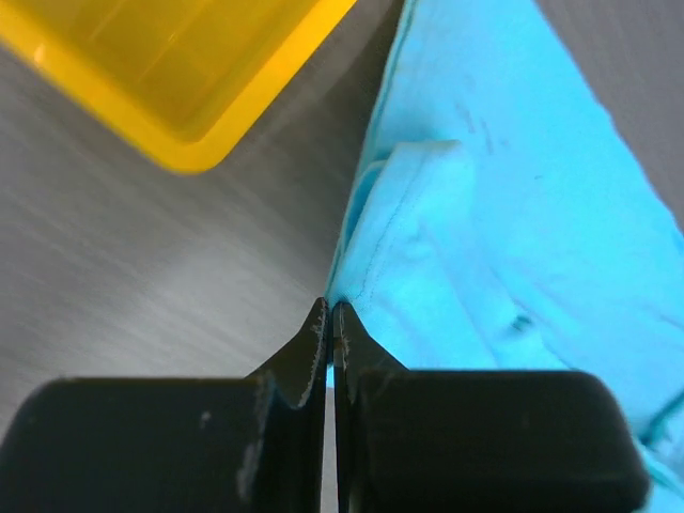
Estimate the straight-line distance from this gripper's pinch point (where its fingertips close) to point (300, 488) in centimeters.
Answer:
8.9

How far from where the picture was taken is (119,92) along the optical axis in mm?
160

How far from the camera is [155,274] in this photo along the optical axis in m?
0.24

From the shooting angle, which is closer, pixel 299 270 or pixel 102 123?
pixel 102 123

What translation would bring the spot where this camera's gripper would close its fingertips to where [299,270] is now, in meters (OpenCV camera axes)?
(-0.025, -0.010, 0.127)

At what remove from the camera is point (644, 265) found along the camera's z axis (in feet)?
1.24

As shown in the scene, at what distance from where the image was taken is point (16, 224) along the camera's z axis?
207 mm

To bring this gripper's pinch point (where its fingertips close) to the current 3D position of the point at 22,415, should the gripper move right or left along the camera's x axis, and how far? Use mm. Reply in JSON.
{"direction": "left", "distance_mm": 22}

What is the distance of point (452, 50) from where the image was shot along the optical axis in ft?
0.86

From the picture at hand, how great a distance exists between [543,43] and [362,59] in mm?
131

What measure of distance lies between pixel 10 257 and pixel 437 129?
0.826ft

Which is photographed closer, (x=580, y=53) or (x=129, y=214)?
(x=129, y=214)

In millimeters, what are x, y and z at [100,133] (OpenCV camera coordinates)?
(-123, -64, 210)

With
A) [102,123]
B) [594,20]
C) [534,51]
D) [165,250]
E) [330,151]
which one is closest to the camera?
[102,123]

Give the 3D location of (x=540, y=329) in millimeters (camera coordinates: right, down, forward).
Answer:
(168, 60, 355)

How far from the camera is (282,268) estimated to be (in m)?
0.27

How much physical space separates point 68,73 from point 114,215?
8.8 cm

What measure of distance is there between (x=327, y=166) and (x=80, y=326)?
0.17m

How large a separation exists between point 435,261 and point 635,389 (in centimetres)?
30.4

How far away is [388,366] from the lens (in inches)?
3.46

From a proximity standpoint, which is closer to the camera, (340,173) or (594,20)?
(340,173)

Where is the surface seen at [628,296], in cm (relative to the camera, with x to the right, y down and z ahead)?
(26.5, 3.5, 38.4)

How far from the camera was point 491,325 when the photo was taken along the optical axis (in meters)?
0.33

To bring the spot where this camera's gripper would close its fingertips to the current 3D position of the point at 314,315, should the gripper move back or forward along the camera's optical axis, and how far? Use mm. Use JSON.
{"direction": "back", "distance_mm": 20}

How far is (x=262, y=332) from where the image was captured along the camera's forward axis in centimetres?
27.8

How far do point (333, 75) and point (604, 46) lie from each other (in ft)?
0.76

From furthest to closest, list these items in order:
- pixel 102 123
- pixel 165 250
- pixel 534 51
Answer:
pixel 534 51 > pixel 165 250 > pixel 102 123
